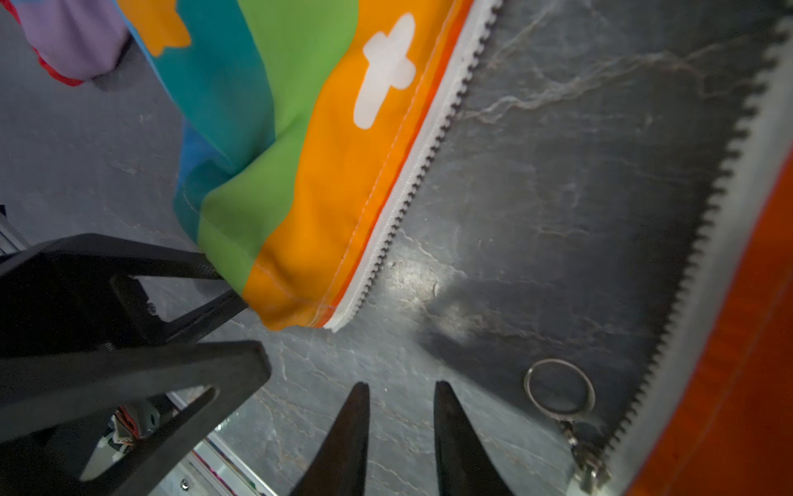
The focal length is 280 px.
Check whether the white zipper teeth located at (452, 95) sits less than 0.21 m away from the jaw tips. Yep
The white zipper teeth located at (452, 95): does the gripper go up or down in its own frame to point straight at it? Up
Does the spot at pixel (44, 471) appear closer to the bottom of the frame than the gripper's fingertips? Yep
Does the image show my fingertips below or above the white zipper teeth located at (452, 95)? Below
